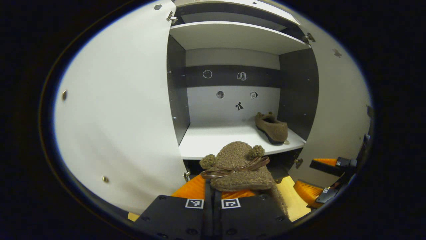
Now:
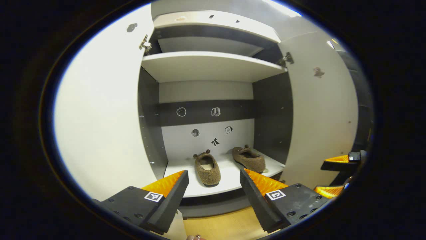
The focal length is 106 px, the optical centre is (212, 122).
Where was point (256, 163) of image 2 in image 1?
[278, 130]
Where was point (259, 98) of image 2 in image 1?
[286, 69]
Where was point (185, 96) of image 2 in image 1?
[212, 60]
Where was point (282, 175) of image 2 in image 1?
[301, 152]
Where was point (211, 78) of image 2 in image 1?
[238, 45]
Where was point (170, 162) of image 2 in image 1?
[192, 124]
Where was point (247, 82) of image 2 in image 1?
[273, 54]
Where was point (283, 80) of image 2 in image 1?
[308, 56]
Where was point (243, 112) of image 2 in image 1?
[269, 81]
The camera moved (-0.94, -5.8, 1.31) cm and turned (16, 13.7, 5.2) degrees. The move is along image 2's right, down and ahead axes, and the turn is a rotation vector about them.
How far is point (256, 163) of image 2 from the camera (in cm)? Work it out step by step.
In image 1: (278, 130)
Lens distortion: too large to triangulate
Depth by eye ~ 32.5 cm
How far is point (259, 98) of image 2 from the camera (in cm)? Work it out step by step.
In image 1: (286, 69)
Lens distortion: too large to triangulate
Depth by eye ~ 50.1 cm
